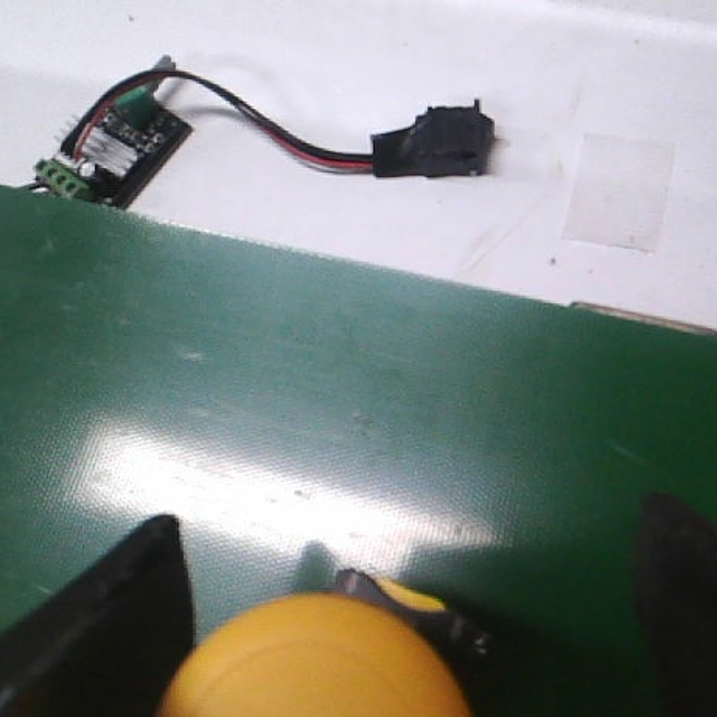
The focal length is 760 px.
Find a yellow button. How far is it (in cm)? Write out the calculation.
Location: (311, 669)
Edges: (181, 670), (447, 670)
Apparent span = 447 - 181 = 266 px
True span ~ 3.0 cm
Distance = focal length * true span / apparent span = 760 * 3.0 / 266 = 8.6 cm
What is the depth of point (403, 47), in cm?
28.8
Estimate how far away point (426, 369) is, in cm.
17.2
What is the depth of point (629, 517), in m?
0.158
